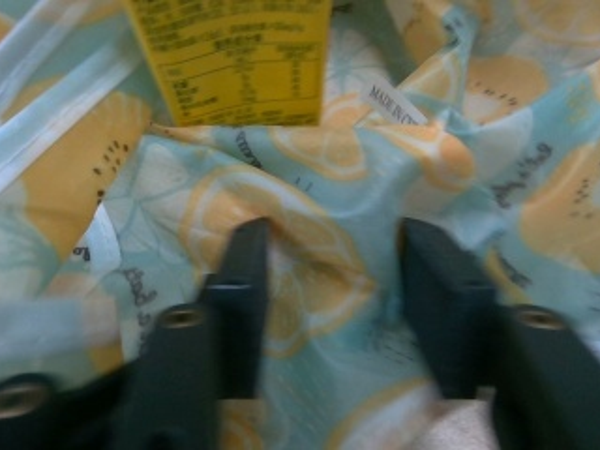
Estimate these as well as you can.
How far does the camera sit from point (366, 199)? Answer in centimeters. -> 9.3 cm, roughly.
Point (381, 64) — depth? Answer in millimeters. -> Depth: 167 mm.
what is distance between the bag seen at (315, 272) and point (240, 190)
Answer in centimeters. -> About 2.7 cm.
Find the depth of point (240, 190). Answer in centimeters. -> 9.8 cm from the camera.
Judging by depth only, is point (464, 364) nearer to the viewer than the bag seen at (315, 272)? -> Yes
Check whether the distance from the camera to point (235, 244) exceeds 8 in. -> No
